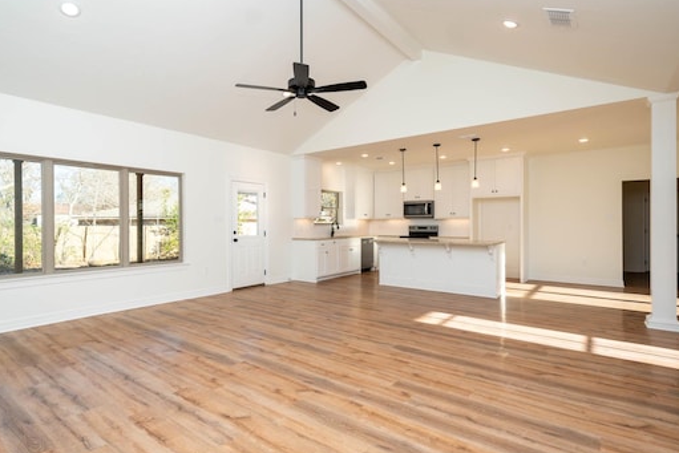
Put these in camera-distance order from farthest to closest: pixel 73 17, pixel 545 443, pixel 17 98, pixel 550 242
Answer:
pixel 550 242, pixel 17 98, pixel 73 17, pixel 545 443

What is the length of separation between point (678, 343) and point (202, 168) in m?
6.55

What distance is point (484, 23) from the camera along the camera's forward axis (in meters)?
3.85

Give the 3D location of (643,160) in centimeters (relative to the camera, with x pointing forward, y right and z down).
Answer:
(722, 555, -123)

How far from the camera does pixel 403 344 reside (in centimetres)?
385

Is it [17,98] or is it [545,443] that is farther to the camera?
[17,98]

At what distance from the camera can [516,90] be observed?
5.04 meters

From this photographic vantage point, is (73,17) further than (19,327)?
No

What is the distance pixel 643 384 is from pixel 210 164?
20.1 feet

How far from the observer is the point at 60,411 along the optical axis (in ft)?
7.85

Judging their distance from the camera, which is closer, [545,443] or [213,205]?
[545,443]

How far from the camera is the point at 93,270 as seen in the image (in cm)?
495

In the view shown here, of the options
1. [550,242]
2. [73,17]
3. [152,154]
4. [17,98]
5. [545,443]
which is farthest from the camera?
[550,242]

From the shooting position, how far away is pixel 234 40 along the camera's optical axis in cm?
435

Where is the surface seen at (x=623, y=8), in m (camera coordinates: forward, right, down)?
(2.93, 2.12, -1.64)

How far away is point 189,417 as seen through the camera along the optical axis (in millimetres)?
2363

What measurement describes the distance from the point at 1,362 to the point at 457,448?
3892 millimetres

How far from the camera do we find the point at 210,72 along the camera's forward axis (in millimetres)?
4758

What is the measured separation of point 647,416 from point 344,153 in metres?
6.01

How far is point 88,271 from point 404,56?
5.52 metres

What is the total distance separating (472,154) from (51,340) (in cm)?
759

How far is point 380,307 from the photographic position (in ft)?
18.0

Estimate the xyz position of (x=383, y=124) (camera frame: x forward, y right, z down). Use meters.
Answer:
(6.29, 0.71, -1.72)
